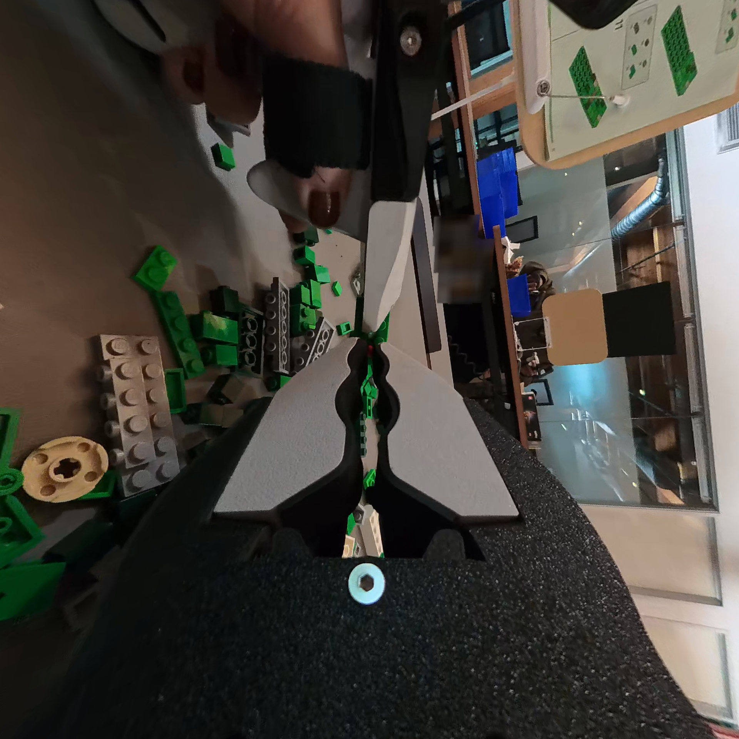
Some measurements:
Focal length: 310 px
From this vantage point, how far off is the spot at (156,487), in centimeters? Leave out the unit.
9.9
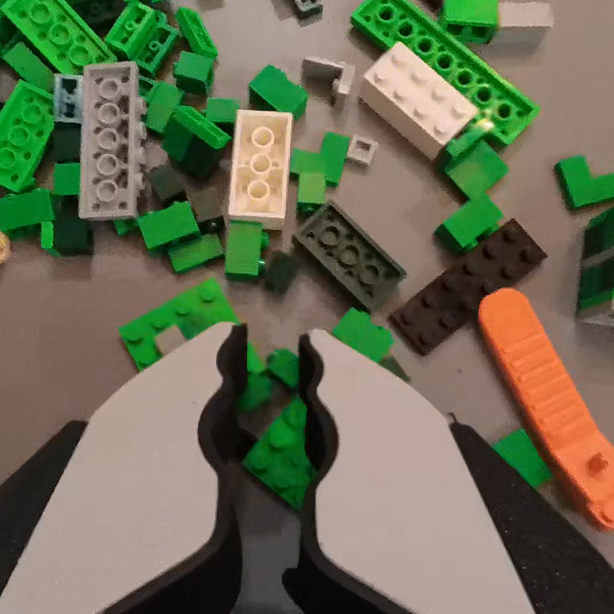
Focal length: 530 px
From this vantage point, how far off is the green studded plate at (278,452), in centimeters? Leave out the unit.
14.5
